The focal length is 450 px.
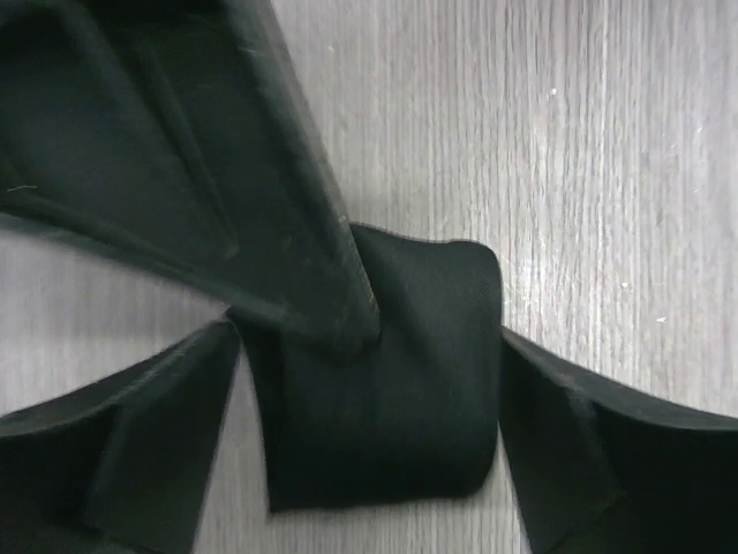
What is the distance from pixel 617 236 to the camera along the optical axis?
6.53 inches

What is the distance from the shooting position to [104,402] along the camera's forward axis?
83 millimetres

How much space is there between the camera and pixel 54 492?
0.063m

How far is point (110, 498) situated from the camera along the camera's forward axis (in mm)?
77

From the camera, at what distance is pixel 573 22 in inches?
6.54

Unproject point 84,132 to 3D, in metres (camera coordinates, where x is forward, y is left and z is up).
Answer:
(0.074, 0.047, 0.024)

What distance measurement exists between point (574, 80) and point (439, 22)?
54 millimetres

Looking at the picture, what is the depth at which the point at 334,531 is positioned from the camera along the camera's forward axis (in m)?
0.168

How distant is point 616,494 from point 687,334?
0.398 ft

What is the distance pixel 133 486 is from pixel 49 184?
0.057 m

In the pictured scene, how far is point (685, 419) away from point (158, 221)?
9.7 centimetres

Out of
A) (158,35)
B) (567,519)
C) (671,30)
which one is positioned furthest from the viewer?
(671,30)

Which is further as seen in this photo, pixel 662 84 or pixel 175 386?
pixel 662 84

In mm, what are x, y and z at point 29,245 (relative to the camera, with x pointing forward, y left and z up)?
(172, 131, 13)

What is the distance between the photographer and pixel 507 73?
0.167m

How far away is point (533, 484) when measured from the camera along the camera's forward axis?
10.8cm

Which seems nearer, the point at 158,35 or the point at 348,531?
the point at 158,35
